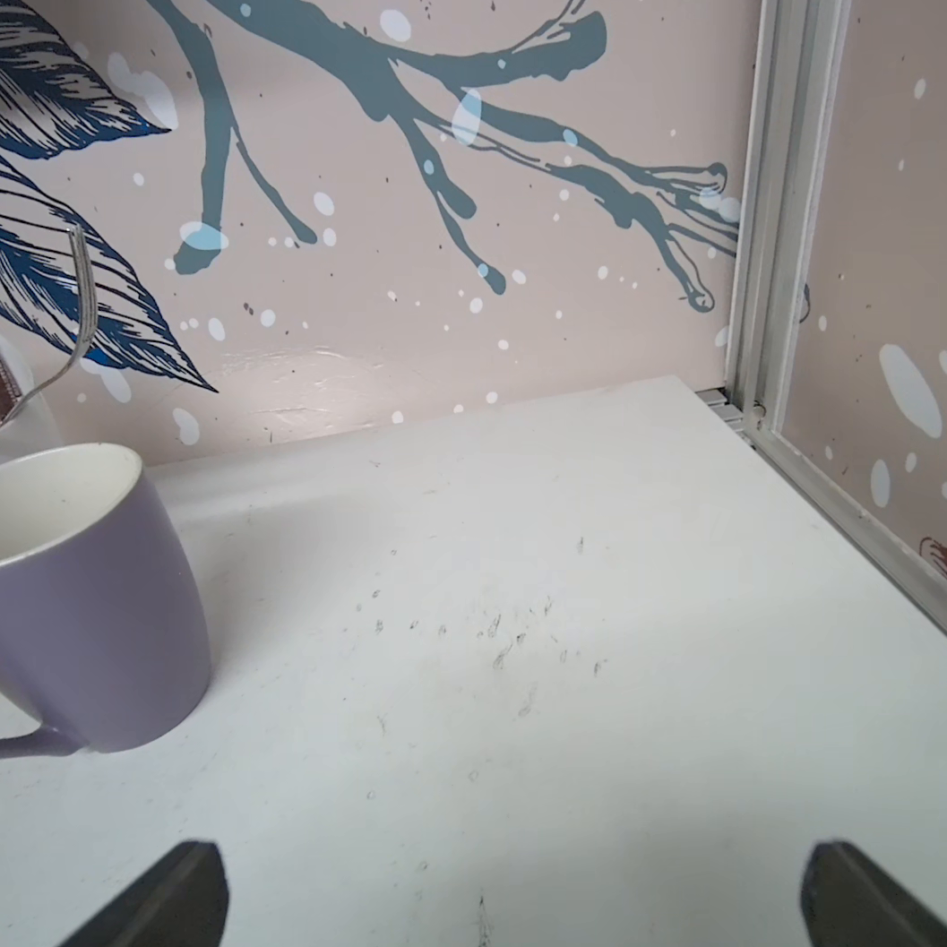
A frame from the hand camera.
For alignment with the mug near (x=96, y=639), is a left correction of the hand required?
Answer:
Yes.
Teleop check — nudging the hand 5 cm forward, would it still be short of the mug near (x=96, y=639)?
Answer:
Yes.
